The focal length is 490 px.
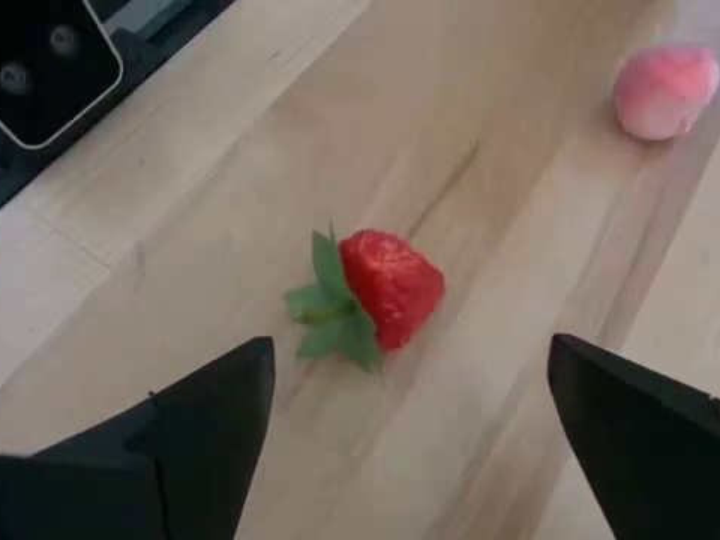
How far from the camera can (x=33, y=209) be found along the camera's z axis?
0.151 metres

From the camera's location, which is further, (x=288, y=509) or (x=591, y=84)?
(x=591, y=84)

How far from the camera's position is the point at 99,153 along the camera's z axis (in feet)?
0.526

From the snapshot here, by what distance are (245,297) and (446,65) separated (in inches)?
4.50

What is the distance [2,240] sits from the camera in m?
0.147

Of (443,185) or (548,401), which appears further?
(443,185)

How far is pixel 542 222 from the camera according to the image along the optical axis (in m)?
0.158

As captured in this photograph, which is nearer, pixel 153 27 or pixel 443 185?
pixel 443 185

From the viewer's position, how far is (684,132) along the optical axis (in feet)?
0.571

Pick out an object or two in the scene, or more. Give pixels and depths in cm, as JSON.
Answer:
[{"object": "red toy strawberry", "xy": [389, 285], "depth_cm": 11.9}]

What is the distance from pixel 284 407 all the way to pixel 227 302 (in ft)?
0.115

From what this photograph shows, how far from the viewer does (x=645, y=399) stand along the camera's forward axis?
73 mm

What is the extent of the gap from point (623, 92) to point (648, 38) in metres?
0.048

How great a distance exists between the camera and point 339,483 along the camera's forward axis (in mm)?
125

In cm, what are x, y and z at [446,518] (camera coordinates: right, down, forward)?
(2.2, 6.4, 12.3)

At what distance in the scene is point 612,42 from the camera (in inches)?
7.48

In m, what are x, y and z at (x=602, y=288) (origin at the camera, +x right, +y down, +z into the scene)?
(0.075, 0.006, 0.149)

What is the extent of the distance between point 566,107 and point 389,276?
0.355ft
